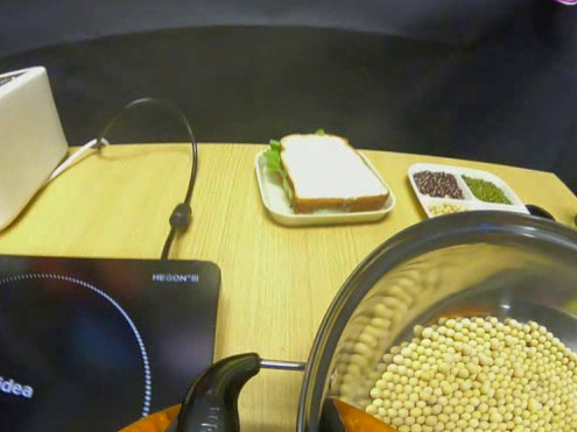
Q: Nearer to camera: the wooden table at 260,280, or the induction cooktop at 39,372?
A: The induction cooktop
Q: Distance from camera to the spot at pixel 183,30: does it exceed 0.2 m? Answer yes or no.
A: Yes
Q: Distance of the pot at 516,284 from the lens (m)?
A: Roughly 0.215 m
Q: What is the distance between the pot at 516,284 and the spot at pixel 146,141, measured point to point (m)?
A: Roughly 0.558 m
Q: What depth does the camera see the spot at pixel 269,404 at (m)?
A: Roughly 0.209 m
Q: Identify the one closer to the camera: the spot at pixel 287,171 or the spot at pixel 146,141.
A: The spot at pixel 287,171
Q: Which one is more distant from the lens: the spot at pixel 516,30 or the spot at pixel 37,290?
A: The spot at pixel 516,30
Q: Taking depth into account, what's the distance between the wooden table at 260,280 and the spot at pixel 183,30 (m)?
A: Roughly 0.428 m
